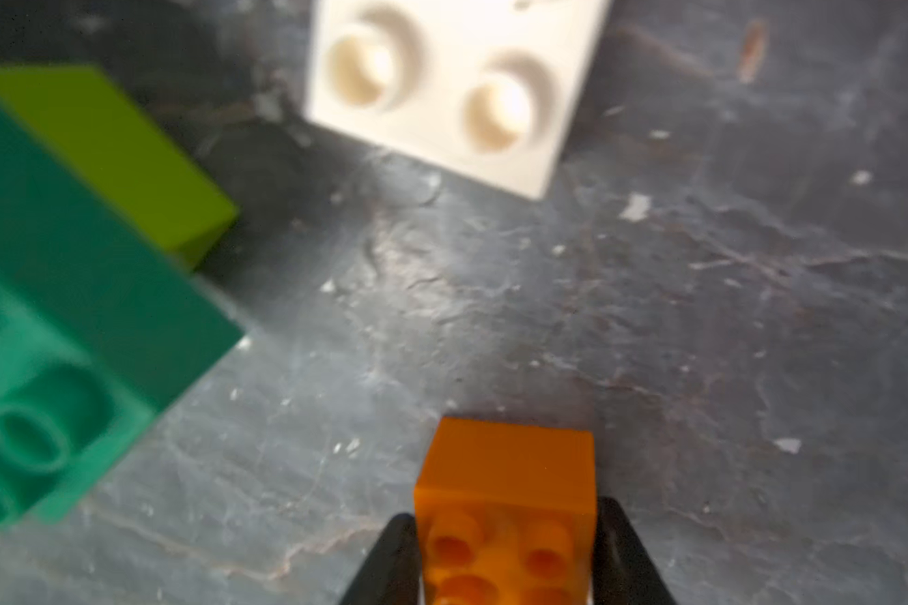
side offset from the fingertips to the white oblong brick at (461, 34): left by 0.5 cm
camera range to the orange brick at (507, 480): 8.3 cm
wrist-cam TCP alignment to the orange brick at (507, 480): right by 0.1 cm, then up by 2.2 cm
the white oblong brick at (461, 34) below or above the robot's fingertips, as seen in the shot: above
